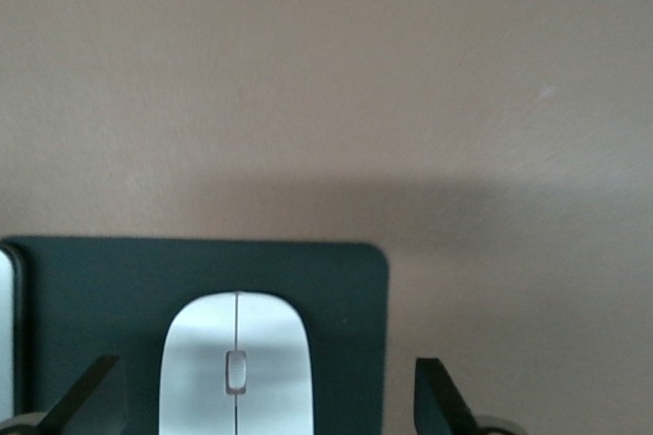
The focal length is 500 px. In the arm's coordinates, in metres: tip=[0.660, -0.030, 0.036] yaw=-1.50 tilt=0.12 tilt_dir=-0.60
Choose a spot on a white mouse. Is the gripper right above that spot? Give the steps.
White mouse: at (236, 398)
Going straight down, the gripper lands at: (269, 358)
Offset right in the image ≈ -0.013 m
Offset up in the image ≈ -0.015 m
Image right, in the arm's axes = (cos(yaw), sin(yaw)) = (cos(-1.50), sin(-1.50)) = (0.071, -0.997)
Image up, in the arm's axes = (-sin(yaw), cos(yaw)) = (0.997, 0.071)
Move = offset right × image right + offset up × image up = -0.013 × (0.071, -0.997) + (-0.015) × (0.997, 0.071) = (-0.016, 0.012) m
New position = tip + move = (0.660, -0.030) + (-0.016, 0.012) = (0.644, -0.018) m
Length of the move = √((-0.016)² + 0.012²) = 0.02000 m
Lined up (within 0.02 m)? 0.02000 ≥ 0.02, so no
